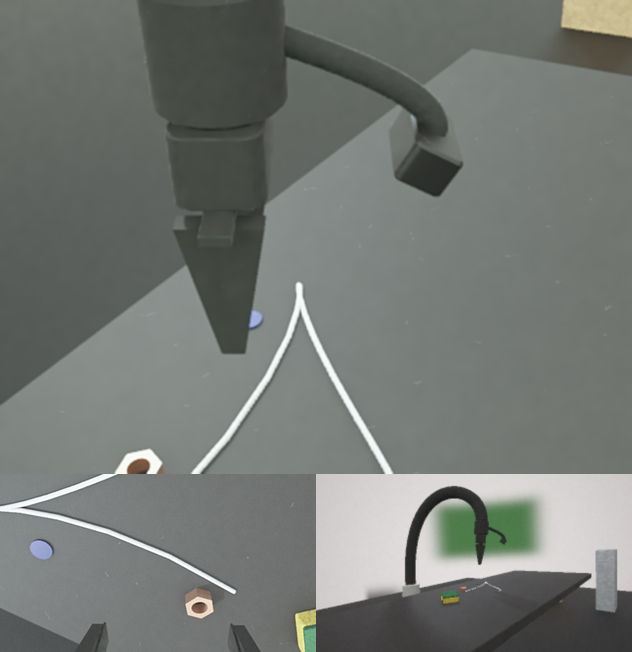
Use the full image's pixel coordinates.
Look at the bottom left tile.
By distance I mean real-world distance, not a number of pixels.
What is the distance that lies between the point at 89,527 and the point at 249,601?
176mm

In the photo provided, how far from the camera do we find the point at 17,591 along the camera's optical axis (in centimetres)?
27.4

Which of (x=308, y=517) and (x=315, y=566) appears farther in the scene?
(x=315, y=566)

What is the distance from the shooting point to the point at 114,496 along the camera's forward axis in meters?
0.212

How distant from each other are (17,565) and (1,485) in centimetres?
8.0

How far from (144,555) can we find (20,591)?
140 mm

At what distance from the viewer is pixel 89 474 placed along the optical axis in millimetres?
202

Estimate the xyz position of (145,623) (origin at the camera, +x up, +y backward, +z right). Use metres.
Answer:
(-0.068, -0.294, -0.013)

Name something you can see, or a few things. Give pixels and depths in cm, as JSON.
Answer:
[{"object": "nut", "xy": [200, 607], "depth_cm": 27.0}, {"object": "coin", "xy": [41, 549], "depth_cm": 24.1}]

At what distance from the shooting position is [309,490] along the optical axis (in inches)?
7.96

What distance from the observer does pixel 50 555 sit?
244 millimetres

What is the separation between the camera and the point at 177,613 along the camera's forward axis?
28.4 cm

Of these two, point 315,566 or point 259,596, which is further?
point 259,596

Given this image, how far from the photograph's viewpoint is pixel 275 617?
0.281 metres

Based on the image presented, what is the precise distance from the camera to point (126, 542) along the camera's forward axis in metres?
0.236

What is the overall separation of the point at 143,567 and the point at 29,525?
0.354 ft

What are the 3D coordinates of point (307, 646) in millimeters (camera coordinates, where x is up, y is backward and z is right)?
(-86, -268, 154)
